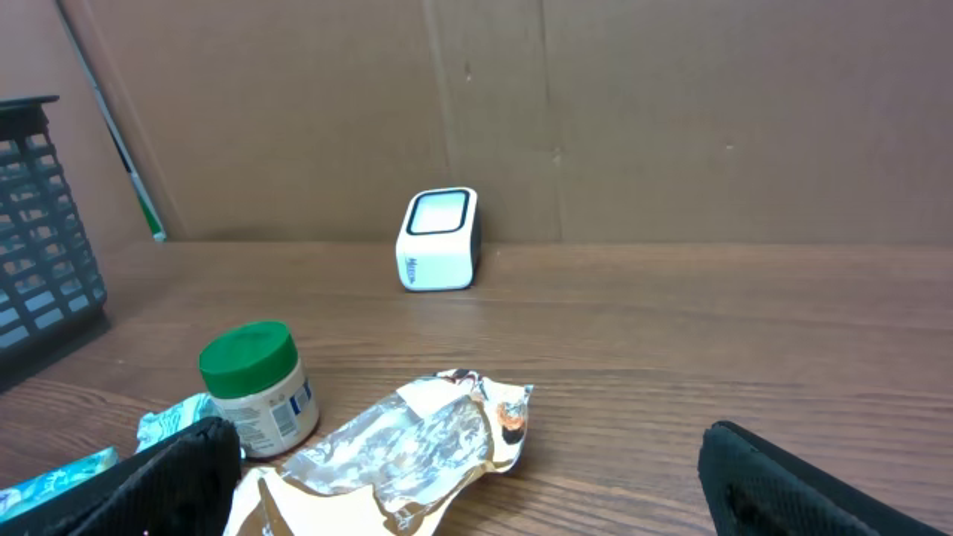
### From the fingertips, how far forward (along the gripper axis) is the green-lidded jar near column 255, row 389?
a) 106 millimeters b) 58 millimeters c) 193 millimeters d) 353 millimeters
c) 193 millimeters

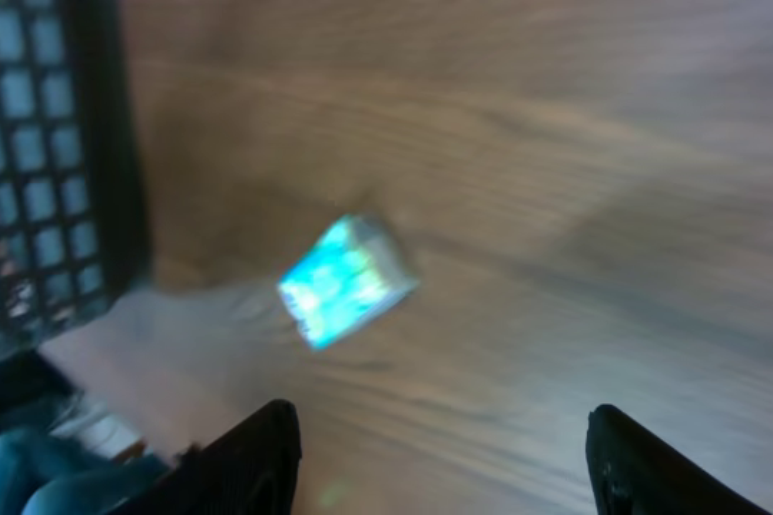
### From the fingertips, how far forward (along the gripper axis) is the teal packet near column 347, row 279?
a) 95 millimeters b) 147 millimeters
b) 147 millimeters

